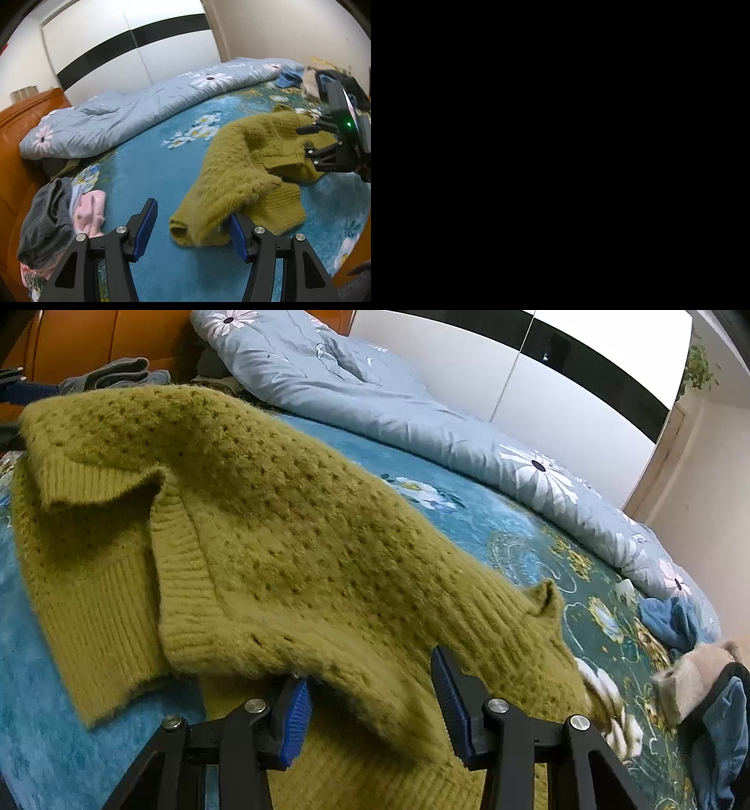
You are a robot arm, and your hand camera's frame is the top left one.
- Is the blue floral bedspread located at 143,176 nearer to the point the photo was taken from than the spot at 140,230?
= no
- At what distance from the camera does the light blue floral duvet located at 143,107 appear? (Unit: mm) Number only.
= 683
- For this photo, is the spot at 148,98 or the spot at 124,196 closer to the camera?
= spot at 124,196
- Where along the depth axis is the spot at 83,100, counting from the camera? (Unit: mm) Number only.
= 1412
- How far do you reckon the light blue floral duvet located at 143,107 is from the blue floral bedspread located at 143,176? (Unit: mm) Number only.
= 431
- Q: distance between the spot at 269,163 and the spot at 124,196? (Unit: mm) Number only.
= 333
